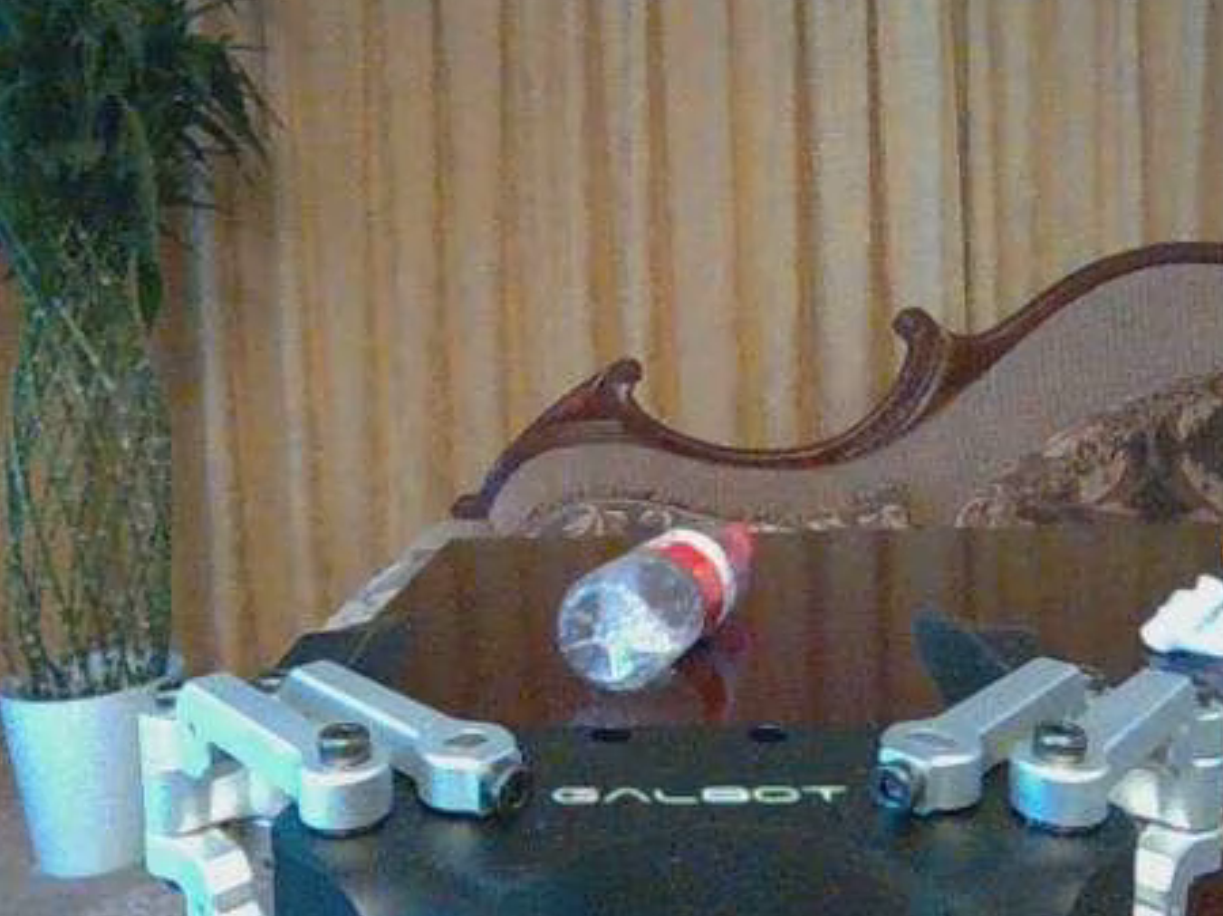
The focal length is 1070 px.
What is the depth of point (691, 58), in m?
2.55
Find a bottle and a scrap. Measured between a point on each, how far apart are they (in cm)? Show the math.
Bottle: pixel (653, 604), depth ≈ 56.2 cm
Scrap: pixel (1205, 618), depth ≈ 56.7 cm
Gap across the image ≈ 29.5 cm
Depth gap = 56.7 - 56.2 = 0.5 cm
Straight-line distance = √(gap across the image² + depth gap²) = √(29.5² + 0.5²) = 29.5 cm
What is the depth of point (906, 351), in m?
2.09
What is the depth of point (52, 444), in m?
2.02
